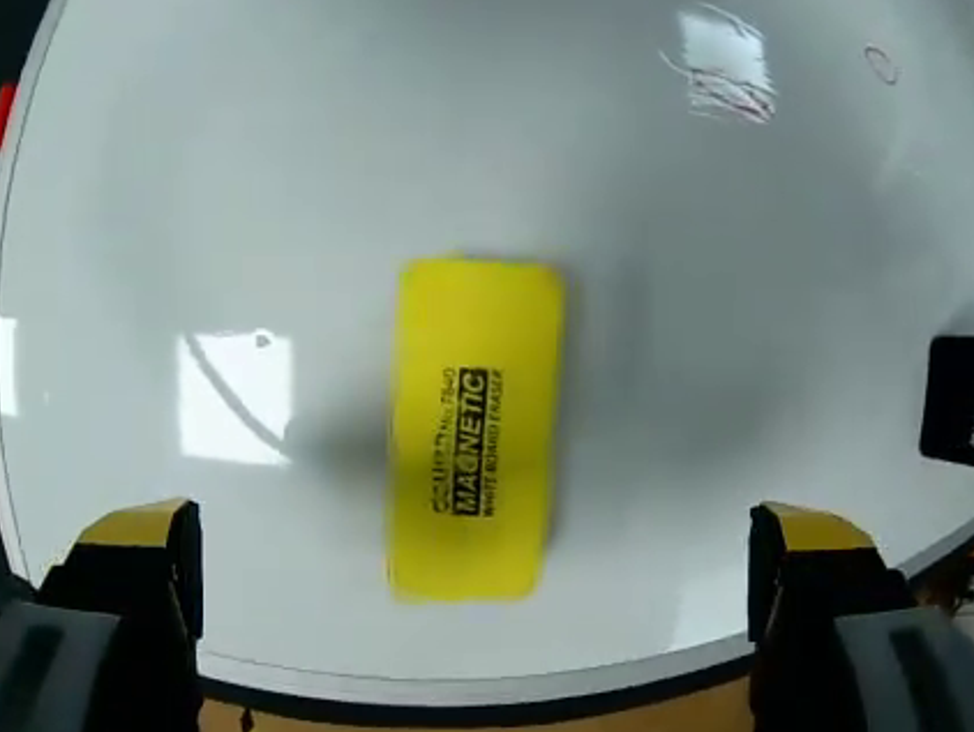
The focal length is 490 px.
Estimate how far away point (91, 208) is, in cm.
15.7
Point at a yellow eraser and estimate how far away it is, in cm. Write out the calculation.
Position in the image: (476, 319)
Endpoints: (394, 426), (550, 436)
Span in pixels = sqrt((550 - 394)^2 + (436 - 426)^2) = 156 px
Actual span ≈ 4.7 cm
Depth = focal length * actual span / span in pixels = 490 * 4.7 / 156 = 14.8 cm
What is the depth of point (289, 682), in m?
0.152
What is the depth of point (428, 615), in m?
0.160
